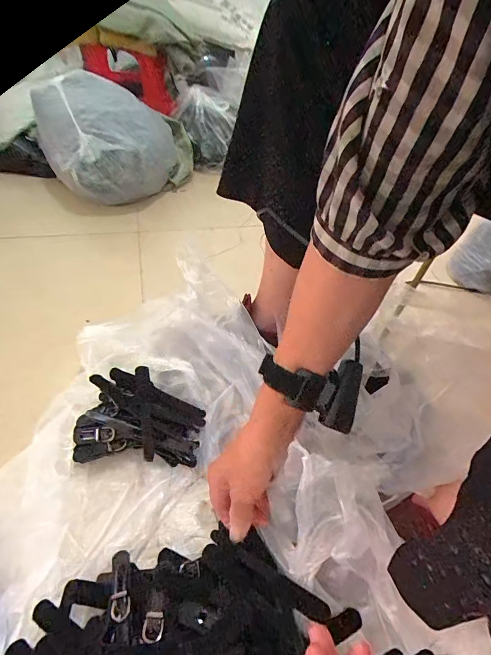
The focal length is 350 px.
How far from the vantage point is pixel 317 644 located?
0.216 meters

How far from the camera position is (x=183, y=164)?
2.721 feet

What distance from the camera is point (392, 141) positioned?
225 millimetres

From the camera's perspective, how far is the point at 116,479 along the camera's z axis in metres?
0.416

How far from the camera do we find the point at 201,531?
39.1 cm

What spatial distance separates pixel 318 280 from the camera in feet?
0.974

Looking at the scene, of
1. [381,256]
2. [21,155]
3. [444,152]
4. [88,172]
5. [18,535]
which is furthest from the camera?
[21,155]

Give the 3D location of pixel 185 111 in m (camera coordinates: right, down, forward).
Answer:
(-0.132, -0.479, 0.785)

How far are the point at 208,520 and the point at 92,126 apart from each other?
73.4cm

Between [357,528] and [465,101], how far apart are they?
1.004 feet

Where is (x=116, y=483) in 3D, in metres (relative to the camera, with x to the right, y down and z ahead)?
(-0.150, 0.181, 0.413)

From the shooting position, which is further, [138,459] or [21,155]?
[21,155]

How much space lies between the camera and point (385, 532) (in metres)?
0.292

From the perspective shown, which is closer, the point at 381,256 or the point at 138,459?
the point at 381,256

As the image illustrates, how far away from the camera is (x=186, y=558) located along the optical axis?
1.187 feet

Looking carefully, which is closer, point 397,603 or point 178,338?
point 397,603

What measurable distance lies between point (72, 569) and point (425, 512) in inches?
13.28

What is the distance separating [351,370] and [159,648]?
0.288 meters

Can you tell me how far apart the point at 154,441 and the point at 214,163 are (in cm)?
71.3

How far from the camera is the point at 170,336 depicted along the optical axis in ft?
1.442

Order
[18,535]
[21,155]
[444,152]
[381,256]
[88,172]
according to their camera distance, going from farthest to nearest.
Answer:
[21,155] → [88,172] → [18,535] → [381,256] → [444,152]

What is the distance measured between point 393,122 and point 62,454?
46.6 cm

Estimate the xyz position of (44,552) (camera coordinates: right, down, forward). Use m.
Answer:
(-0.202, 0.225, 0.355)
